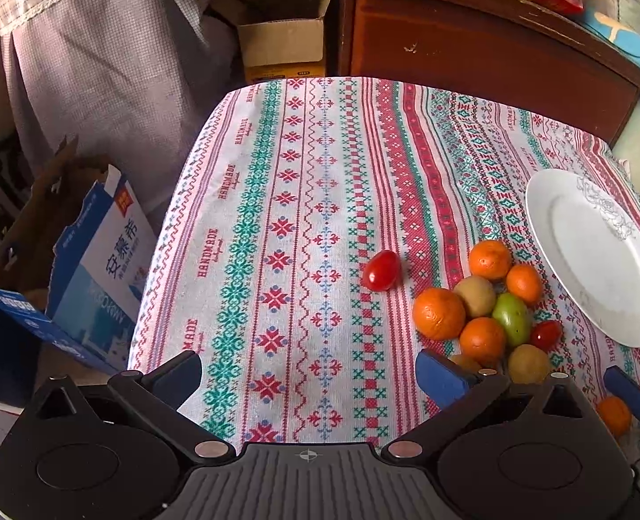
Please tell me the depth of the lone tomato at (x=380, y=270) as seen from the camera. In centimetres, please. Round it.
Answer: Looks like 20 centimetres.
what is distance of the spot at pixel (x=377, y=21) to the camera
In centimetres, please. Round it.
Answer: 28 centimetres.
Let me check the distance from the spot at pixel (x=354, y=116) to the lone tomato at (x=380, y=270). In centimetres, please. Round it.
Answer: Close to 20 centimetres.
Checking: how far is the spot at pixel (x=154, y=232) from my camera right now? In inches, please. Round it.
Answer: It's roughly 21 inches from the lens.
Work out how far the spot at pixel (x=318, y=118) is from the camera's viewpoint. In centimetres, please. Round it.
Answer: Depth: 32 centimetres.
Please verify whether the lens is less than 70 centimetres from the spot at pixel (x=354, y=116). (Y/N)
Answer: Y.
